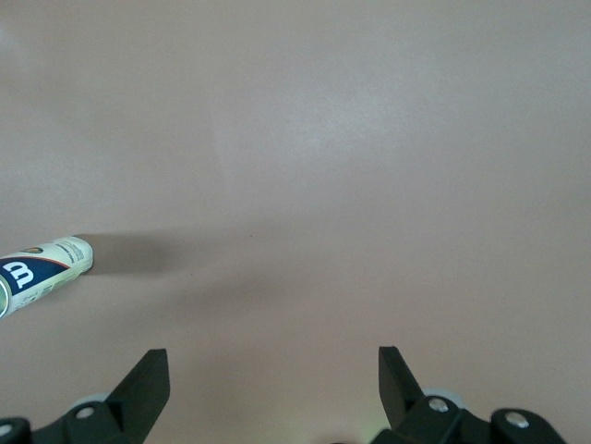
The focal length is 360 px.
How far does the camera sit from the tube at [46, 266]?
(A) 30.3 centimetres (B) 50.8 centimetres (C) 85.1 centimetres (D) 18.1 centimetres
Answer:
(B) 50.8 centimetres
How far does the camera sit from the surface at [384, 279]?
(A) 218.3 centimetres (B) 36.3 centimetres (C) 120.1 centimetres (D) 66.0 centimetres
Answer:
(D) 66.0 centimetres
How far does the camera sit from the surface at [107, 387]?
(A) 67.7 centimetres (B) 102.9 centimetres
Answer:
(A) 67.7 centimetres
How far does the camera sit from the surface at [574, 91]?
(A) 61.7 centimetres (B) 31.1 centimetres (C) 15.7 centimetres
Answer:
(A) 61.7 centimetres
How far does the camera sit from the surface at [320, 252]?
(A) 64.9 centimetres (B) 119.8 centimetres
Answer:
(A) 64.9 centimetres
